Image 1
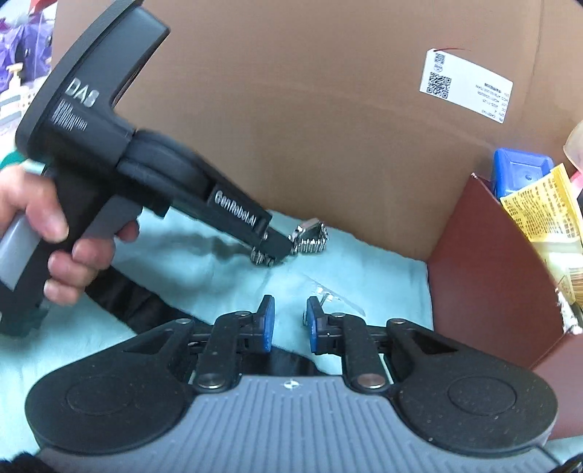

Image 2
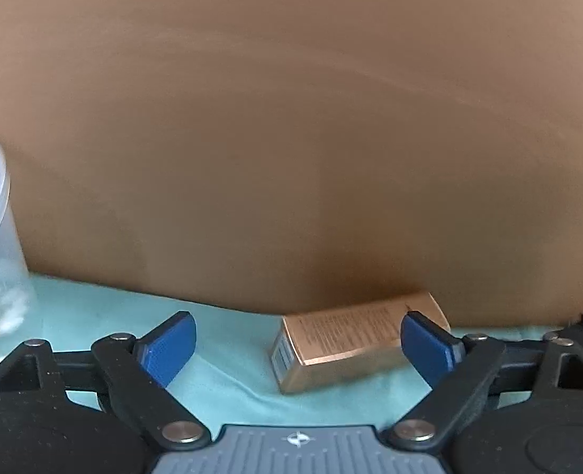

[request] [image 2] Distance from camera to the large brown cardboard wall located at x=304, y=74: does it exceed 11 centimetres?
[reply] Yes.
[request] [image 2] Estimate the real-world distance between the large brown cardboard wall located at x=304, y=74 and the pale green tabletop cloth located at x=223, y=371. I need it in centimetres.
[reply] Around 14.1 centimetres.
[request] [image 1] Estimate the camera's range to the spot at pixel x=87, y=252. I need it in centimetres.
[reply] Around 11.3 centimetres.
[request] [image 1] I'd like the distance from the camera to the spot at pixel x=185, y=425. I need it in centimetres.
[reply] Around 4.4 centimetres.
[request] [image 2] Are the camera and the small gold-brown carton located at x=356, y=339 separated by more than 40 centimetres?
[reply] No.
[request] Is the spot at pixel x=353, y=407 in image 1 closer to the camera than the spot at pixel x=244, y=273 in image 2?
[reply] Yes.
